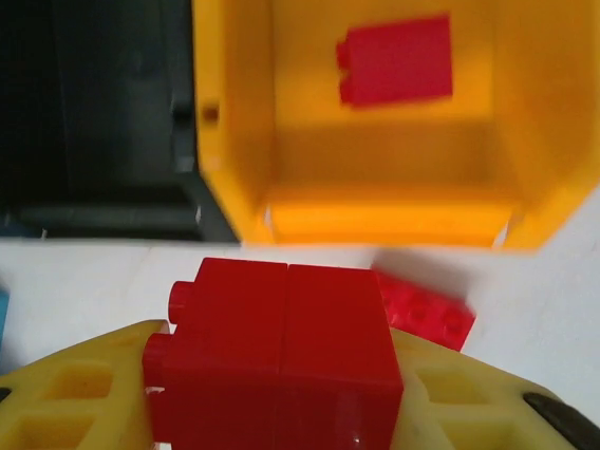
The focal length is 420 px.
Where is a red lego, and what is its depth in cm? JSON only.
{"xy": [396, 61], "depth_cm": 16.1}
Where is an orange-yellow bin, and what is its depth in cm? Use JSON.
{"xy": [486, 164], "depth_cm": 18.5}
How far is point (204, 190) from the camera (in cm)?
15.1
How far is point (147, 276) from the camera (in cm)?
23.6
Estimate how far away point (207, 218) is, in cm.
16.9
